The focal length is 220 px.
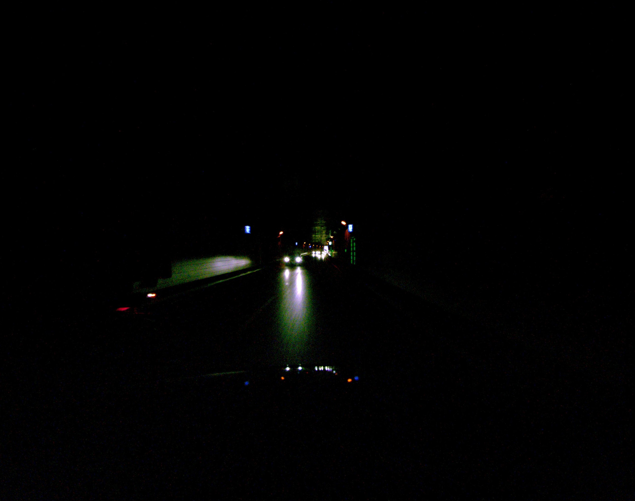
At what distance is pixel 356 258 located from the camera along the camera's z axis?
17.4m

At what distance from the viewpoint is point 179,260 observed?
9.73 metres

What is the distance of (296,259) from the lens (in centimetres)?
2406

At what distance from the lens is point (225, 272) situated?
14.4 metres

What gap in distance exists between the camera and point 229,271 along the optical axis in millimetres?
15051

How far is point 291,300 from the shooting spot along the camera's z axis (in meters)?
7.54

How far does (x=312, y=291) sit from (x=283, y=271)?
9.32 metres

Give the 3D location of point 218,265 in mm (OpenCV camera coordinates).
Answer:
(-6036, 720, 13366)

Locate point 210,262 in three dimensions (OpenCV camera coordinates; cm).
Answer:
(-605, 55, 1242)

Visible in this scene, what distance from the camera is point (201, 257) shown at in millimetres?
11434

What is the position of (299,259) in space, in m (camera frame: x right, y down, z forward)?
(-2.12, 0.69, 24.40)

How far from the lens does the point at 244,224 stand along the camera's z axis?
58.3 feet

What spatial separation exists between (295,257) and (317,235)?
70.8ft

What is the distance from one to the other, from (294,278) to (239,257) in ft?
18.9

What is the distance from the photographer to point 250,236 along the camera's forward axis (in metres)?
19.5
